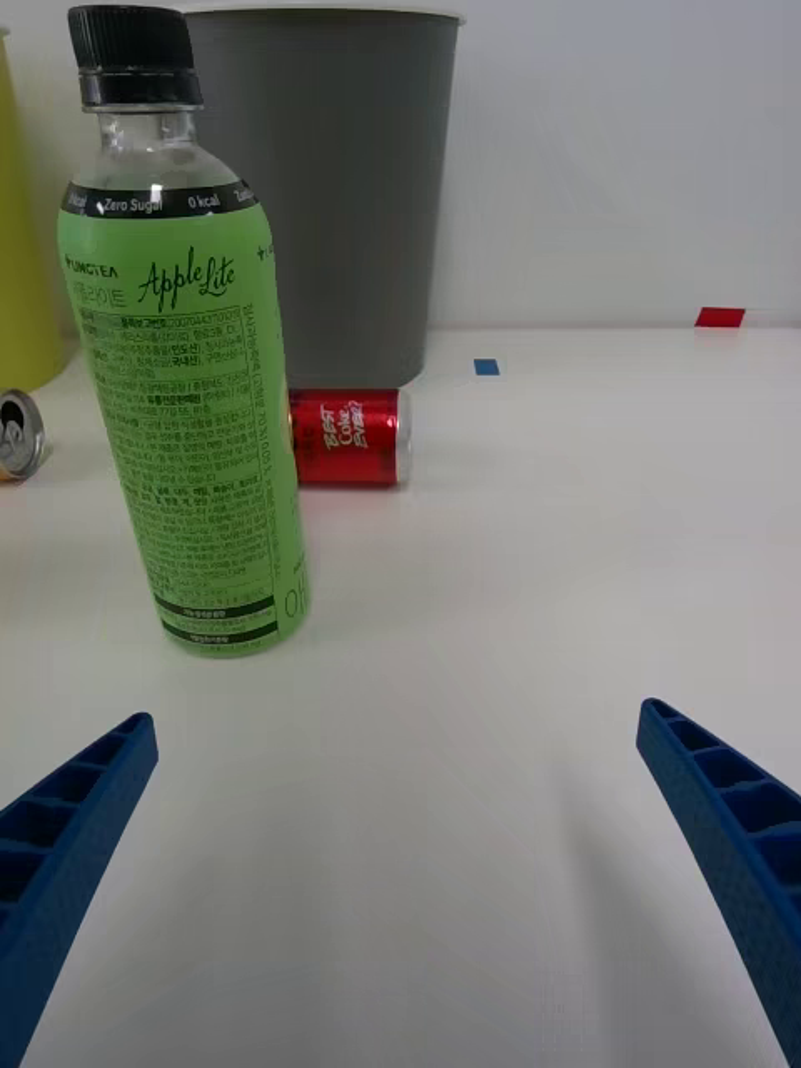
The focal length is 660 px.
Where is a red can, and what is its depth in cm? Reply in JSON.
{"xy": [329, 436], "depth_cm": 34.7}
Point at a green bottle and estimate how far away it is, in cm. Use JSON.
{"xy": [171, 284], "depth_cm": 18.0}
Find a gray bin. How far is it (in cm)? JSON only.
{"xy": [342, 139], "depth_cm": 38.1}
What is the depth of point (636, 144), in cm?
54.0
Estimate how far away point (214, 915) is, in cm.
18.1
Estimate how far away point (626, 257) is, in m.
0.59
